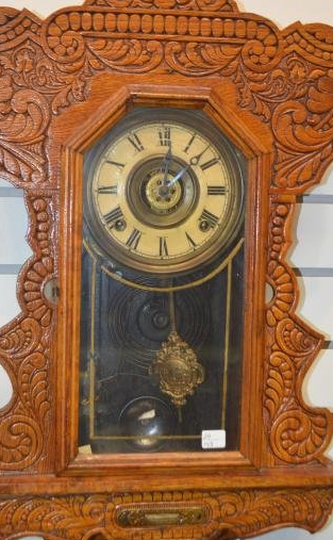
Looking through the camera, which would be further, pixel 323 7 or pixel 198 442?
pixel 323 7

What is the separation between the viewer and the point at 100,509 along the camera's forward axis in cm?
91

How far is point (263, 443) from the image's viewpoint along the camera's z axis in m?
0.96

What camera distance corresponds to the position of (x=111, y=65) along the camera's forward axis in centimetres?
90

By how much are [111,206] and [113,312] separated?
5.5 inches

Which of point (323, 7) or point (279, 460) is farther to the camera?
point (323, 7)

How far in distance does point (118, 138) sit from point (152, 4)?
178mm

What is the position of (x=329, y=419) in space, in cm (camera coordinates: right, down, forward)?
(22, 21, 97)

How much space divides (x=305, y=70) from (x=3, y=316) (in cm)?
58

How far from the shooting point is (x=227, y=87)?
3.03 feet

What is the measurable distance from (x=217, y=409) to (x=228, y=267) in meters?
0.19

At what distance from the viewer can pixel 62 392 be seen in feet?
3.00

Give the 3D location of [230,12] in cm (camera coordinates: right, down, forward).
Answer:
(8, -34, 92)

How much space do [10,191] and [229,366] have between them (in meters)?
0.43

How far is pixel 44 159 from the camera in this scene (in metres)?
0.90

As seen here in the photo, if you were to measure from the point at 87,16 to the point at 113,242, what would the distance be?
29 centimetres

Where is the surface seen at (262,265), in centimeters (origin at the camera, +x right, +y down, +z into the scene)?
(13, -1, 94)

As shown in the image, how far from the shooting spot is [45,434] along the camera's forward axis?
925mm

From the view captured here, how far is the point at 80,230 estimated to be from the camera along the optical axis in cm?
91

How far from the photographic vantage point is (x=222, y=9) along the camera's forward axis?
919 millimetres

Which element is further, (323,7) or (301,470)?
(323,7)
